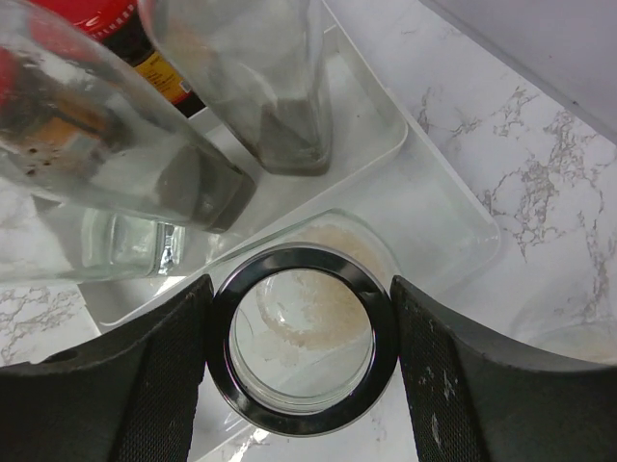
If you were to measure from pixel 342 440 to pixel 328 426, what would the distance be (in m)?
0.178

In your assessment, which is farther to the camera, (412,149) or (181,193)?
(412,149)

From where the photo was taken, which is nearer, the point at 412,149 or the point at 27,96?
the point at 27,96

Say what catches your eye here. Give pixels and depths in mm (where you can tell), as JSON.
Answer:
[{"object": "clear spice jar", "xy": [304, 337]}, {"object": "white tray", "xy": [429, 206], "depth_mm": 289}]

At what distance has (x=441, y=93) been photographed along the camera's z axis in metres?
0.298

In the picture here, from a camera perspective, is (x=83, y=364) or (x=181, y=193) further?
(x=181, y=193)

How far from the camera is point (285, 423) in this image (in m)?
0.132

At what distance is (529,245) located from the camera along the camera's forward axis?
0.926ft

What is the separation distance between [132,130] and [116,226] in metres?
0.194

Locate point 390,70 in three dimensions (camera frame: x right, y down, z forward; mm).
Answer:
(68, -130, 303)

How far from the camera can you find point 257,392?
0.447 ft

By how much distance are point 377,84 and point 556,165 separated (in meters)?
0.152

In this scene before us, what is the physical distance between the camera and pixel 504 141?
0.290m

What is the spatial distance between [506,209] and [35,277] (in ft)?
1.274

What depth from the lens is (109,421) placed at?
2.73 inches

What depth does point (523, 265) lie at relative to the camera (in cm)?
28.1

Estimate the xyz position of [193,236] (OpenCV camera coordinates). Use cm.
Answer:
(-9.1, 0.4, 30.2)

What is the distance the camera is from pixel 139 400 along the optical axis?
81 millimetres
